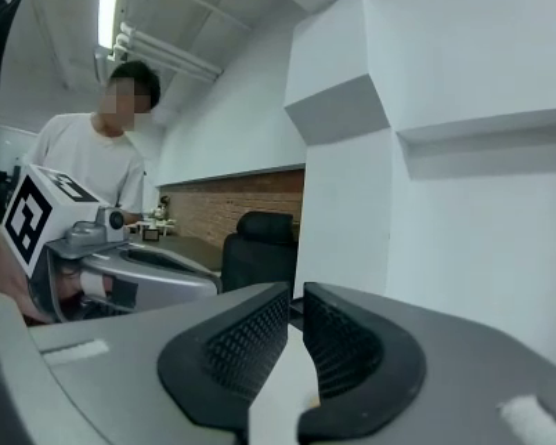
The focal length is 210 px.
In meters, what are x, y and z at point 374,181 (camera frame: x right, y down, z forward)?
(0.332, -0.134, 0.664)

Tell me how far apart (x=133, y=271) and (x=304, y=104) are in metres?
0.814

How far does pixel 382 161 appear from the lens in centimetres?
63.7

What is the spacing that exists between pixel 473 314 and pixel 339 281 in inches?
19.92

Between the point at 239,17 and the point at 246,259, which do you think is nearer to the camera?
the point at 246,259

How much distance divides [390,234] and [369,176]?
21.4 cm

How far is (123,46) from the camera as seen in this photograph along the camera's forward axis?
1.614m

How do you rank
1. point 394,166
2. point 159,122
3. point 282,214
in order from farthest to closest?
point 159,122, point 282,214, point 394,166

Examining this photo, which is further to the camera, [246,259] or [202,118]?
[202,118]

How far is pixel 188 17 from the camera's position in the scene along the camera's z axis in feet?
5.548

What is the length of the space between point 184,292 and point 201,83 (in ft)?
12.205

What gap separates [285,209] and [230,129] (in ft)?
3.289

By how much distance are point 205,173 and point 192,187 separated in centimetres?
88.8

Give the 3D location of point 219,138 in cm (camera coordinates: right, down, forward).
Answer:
(-60.3, -82.0, 194.5)

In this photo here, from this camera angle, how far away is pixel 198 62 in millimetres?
2067

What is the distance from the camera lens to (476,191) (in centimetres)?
53.2

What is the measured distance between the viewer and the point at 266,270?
1164 mm

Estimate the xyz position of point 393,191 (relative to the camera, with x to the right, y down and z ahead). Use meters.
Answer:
(0.377, -0.093, 0.616)

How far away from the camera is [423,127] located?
21.59 inches

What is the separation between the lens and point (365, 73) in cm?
51.1

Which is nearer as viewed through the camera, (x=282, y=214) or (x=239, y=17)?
(x=282, y=214)

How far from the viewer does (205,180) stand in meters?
2.354

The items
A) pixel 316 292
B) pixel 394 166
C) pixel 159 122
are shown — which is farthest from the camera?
pixel 159 122
